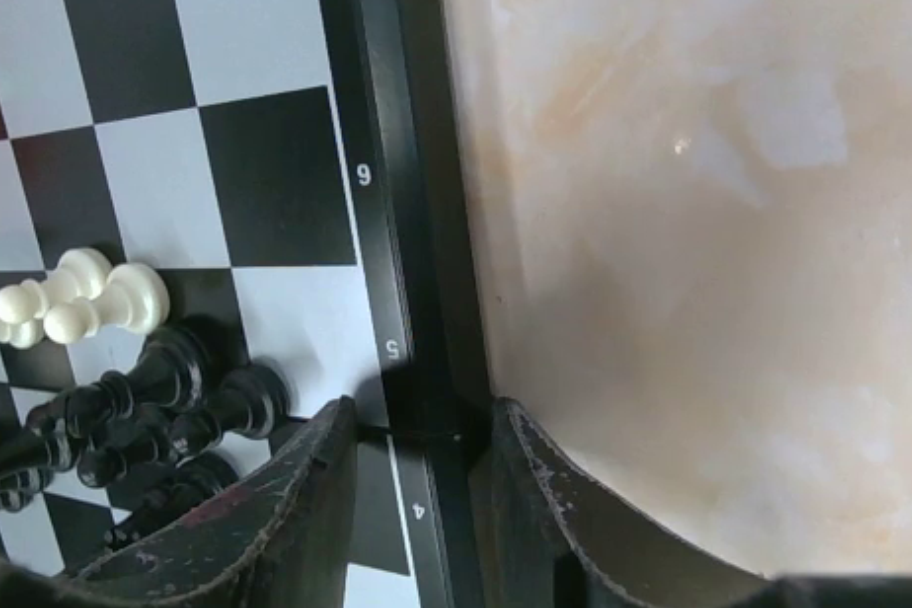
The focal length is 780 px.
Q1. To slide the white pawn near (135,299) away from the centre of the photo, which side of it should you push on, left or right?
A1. Right

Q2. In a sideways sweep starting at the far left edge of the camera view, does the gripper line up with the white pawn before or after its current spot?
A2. Before

